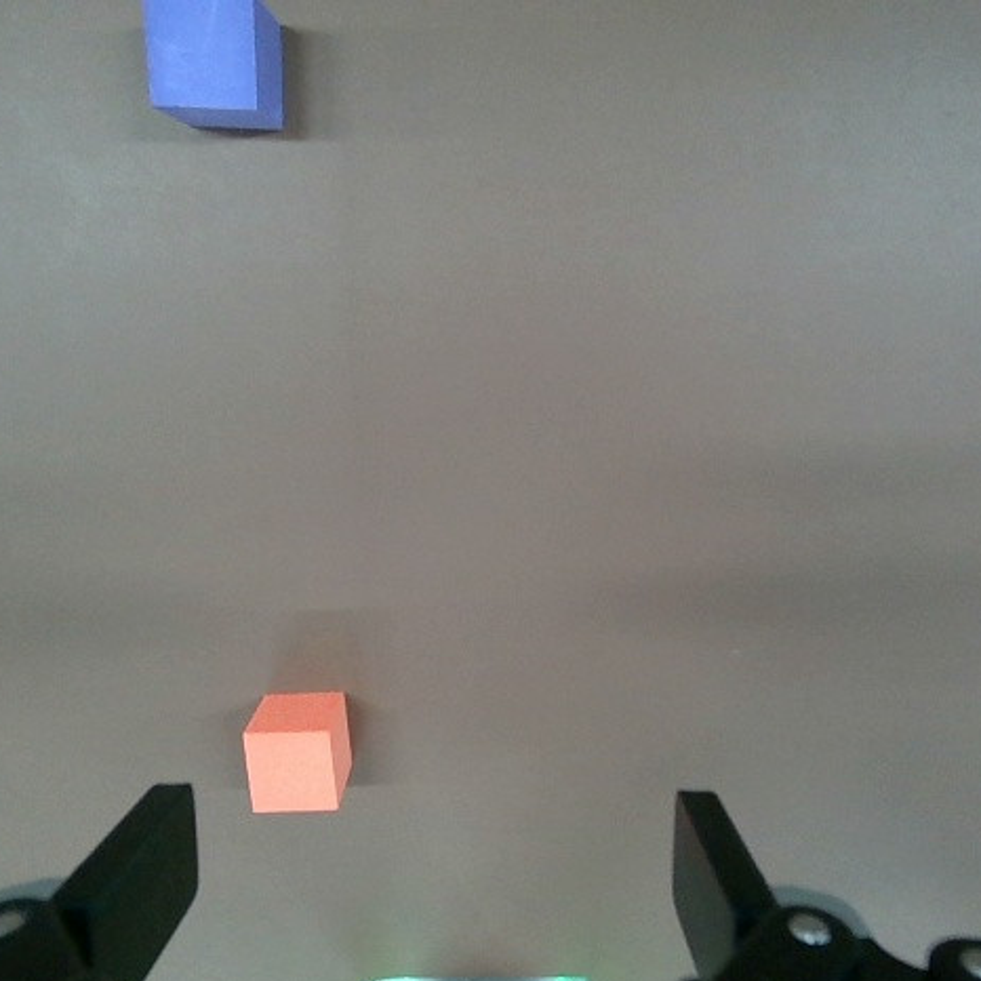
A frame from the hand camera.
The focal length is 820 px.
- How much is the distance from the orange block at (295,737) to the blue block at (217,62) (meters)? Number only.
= 0.419
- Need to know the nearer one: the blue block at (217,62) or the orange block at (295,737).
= blue block
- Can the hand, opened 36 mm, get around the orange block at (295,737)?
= No.
